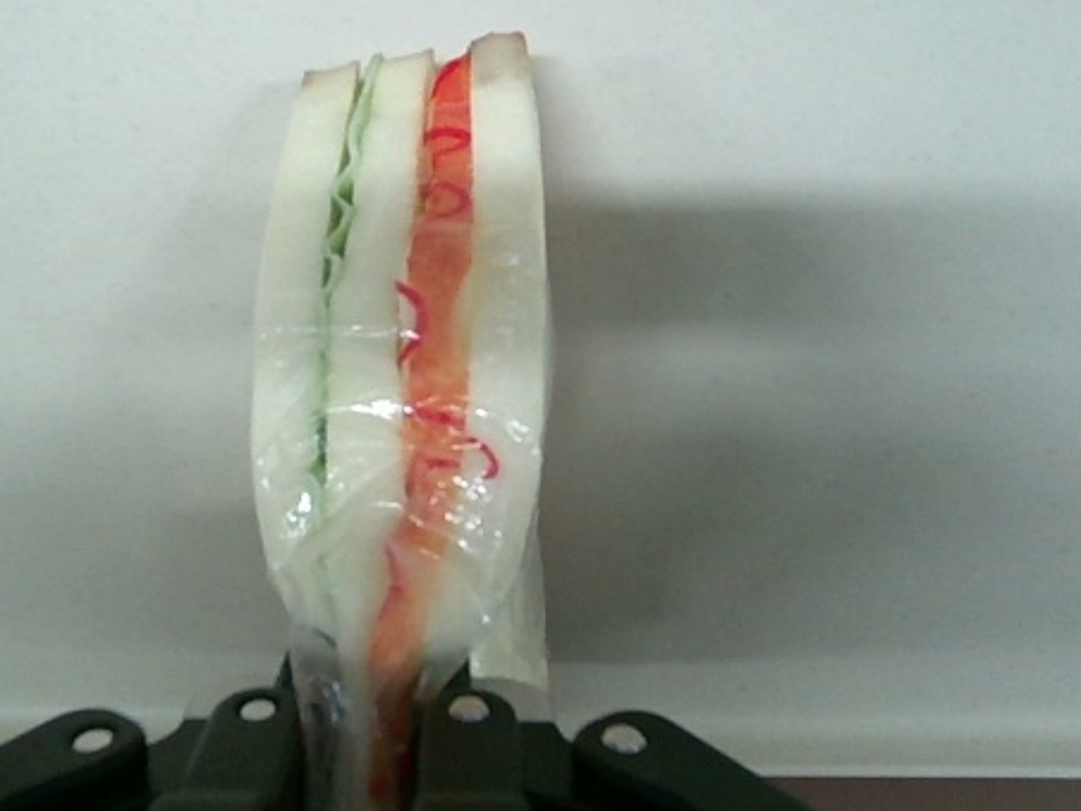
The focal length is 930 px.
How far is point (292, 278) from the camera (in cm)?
14.8
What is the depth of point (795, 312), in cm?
21.3
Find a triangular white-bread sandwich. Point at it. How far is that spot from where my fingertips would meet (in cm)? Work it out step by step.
Where the fingertips would meet: pixel (392, 637), depth ~ 16.3 cm
Triangular white-bread sandwich: pixel (402, 297), depth ~ 14.4 cm
Ahead = object depth - fingertip depth = 14.4 - 16.3 = -1.9 cm
Right of the fingertips ~ 0.3 cm
Down from the fingertips ~ -5.9 cm
Distance = sqrt(ahead**2 + right**2 + down**2) = sqrt((-1.9)**2 + 0.3**2 + (-5.9)**2) = 6.2 cm
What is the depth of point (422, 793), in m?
0.096
